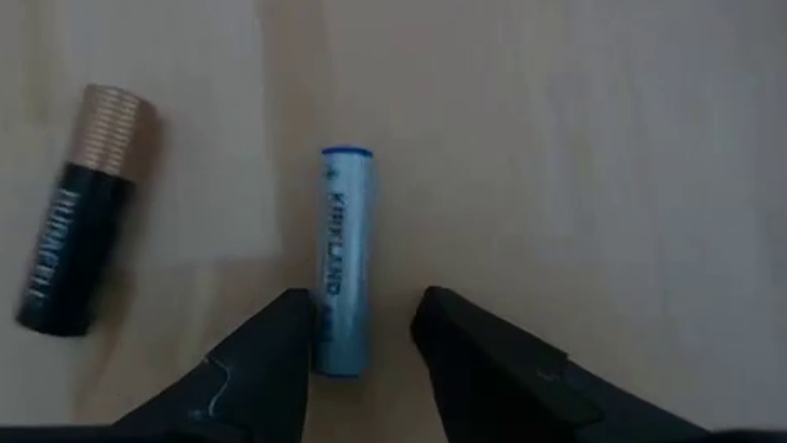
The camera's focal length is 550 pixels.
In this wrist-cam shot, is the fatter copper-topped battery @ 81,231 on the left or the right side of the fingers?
left

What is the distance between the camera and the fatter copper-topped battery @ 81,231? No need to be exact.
roughly 0.10 meters

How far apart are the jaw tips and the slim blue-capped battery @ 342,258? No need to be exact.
roughly 0.02 meters

